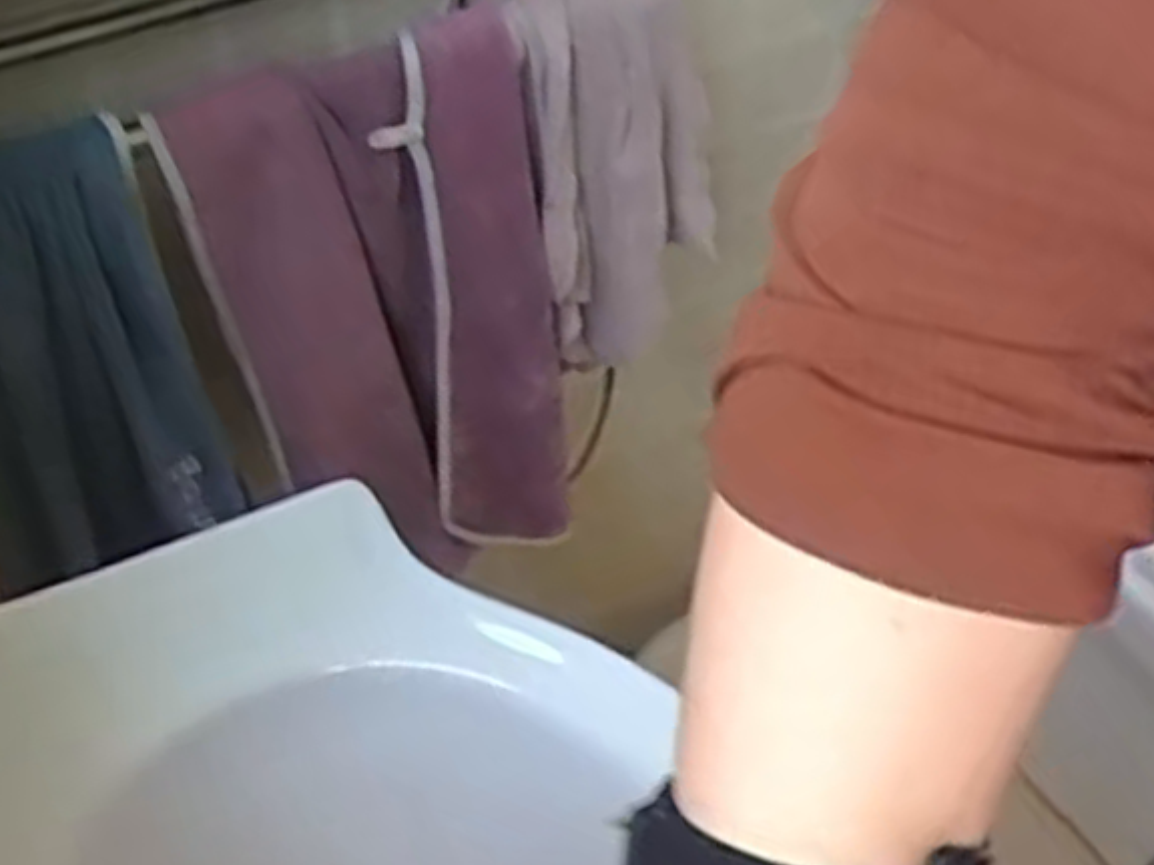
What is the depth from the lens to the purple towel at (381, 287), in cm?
87.6
